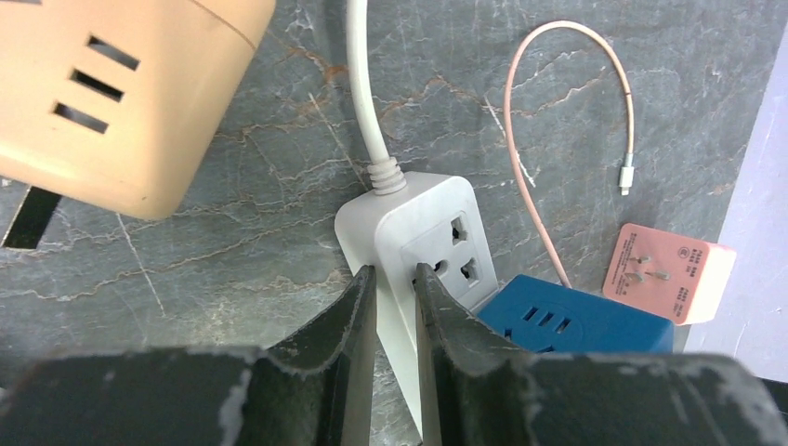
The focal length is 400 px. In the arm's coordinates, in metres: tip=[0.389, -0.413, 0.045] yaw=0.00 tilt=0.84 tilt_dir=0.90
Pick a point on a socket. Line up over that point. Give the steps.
Socket: at (414, 227)
Going straight down, the gripper lands at: (395, 274)
Error right in the picture ≈ 0.006 m
Error up in the picture ≈ 0.018 m
Picture right, in the arm's axes = (cos(yaw), sin(yaw)) = (cos(0.00), sin(0.00)) = (1.000, 0.000)
Picture up, in the arm's axes = (-sin(yaw), cos(yaw)) = (0.000, 1.000)
Move = error right · picture right + error up · picture up = 0.006 · (1.000, 0.000) + 0.018 · (0.000, 1.000) = (0.006, 0.018) m
New position = tip + move = (0.389, -0.413) + (0.006, 0.018) = (0.395, -0.395) m
Distance to move = √(0.006² + 0.018²) = 0.019 m
Lined up already (within 0.02 m)? 0.019 < 0.02, so yes
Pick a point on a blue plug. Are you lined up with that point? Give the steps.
Blue plug: at (554, 318)
Going straight down, the gripper lands at: (395, 274)
Error right in the picture ≈ 0.043 m
Error up in the picture ≈ -0.014 m
Picture right, in the arm's axes = (cos(yaw), sin(yaw)) = (cos(0.00), sin(0.00)) = (1.000, 0.000)
Picture up, in the arm's axes = (-sin(yaw), cos(yaw)) = (0.000, 1.000)
Move = error right · picture right + error up · picture up = 0.043 · (1.000, 0.000) + (-0.014) · (0.000, 1.000) = (0.043, -0.014) m
New position = tip + move = (0.389, -0.413) + (0.043, -0.014) = (0.432, -0.427) m
Distance to move = √(0.043² + (-0.014)²) = 0.045 m
Lined up (within 0.02 m)? 0.045 ≥ 0.02, so no
